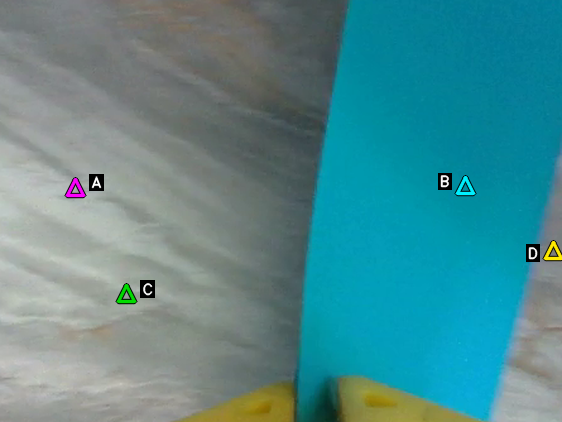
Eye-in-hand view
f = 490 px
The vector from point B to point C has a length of 9.4 centimeters.
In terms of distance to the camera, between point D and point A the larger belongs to point D.
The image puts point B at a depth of 13.2 centimeters.
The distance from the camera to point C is 12.9 centimeters.
